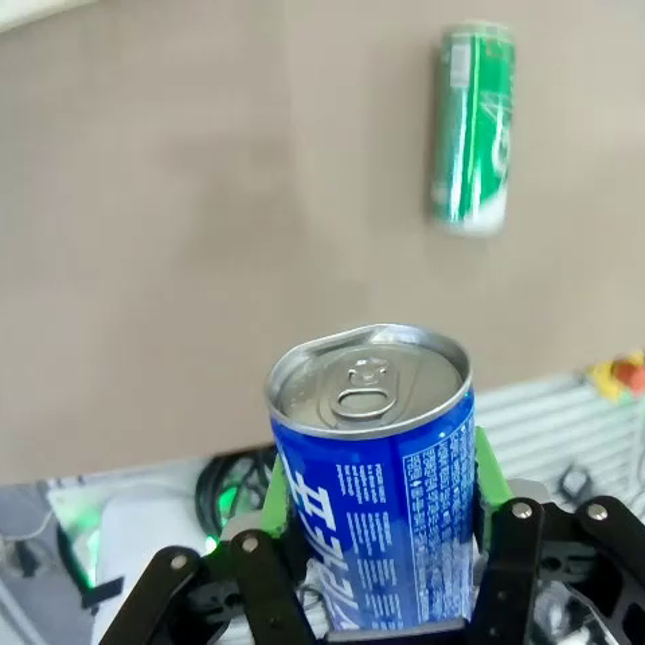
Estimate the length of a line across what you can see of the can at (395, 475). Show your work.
True size ≈ 4.5 cm
Edge pixels: (289, 488), (473, 466)
Size in the image = sqrt((473 - 289)^2 + (488 - 466)^2) = 185 px
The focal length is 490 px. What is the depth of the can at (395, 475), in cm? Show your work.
Distance = focal length * true size / size in the image = 490 * 4.5 / 185 = 11.9 cm
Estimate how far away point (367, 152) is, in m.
0.325
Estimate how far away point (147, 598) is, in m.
0.087
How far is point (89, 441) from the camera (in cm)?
33.3
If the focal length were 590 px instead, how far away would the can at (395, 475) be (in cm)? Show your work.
Distance = focal length * true size / size in the image = 590 * 4.5 / 185 = 14.4 cm
